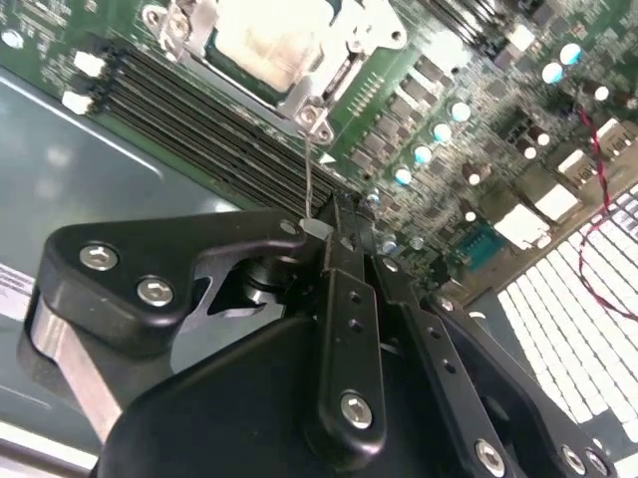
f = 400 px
less depth (the cpu cover at pixel 301,95 vs pixel 292,278): Pixel 292,278.
Euclidean the cpu cover at pixel 301,95–pixel 163,287: 139 mm.
camera depth of pixel 91,401: 66 mm.
pixel 620,430 vs pixel 295,414 farther: Pixel 620,430.
pixel 270,192 minus pixel 163,287 depth: 149 mm.
estimated depth of pixel 90,335: 67 mm.
3D dist pixel 292,278 to pixel 91,401: 58 mm.
